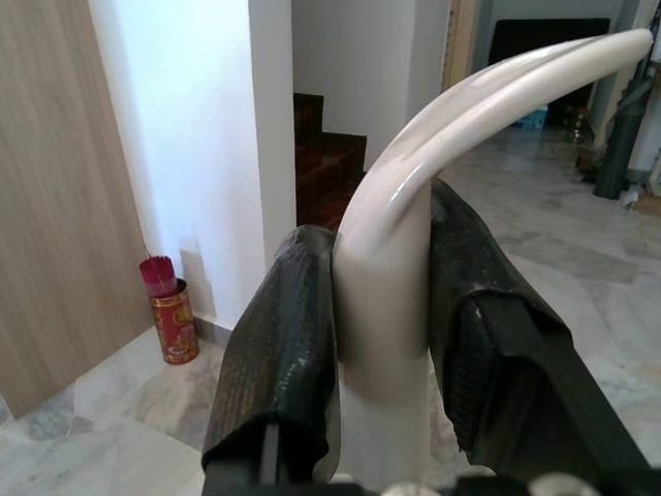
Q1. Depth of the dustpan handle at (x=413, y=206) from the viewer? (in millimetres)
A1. 69 millimetres

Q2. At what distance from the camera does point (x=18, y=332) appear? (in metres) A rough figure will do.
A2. 0.95 metres

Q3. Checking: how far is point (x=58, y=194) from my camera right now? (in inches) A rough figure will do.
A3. 38 inches

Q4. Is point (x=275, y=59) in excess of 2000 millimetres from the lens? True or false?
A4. False

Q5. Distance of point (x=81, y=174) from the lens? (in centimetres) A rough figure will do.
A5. 99 centimetres

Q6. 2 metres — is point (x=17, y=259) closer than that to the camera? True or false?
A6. True

